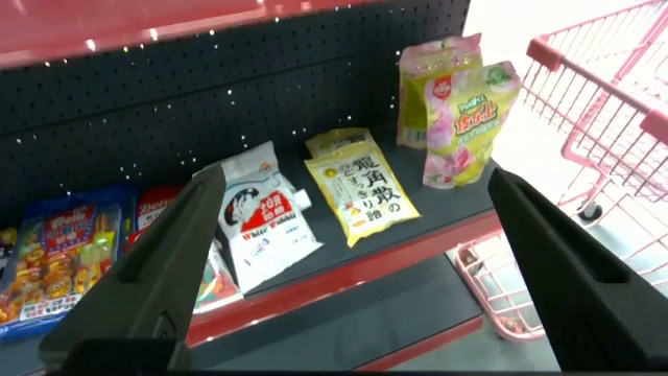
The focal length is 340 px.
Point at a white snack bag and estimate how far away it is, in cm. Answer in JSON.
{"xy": [261, 217], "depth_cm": 52.9}
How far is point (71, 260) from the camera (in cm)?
49.8
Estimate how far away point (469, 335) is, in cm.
92.9
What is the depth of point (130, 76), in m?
0.50
